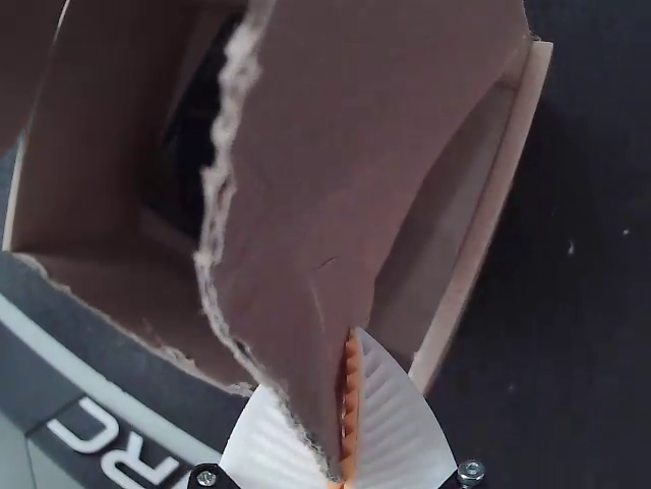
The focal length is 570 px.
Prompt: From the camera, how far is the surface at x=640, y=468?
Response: 22.7 cm

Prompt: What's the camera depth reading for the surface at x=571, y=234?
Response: 21.7 cm

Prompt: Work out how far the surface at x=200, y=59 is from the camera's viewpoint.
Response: 26.4 cm

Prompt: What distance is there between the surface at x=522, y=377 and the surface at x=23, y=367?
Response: 38.4 cm

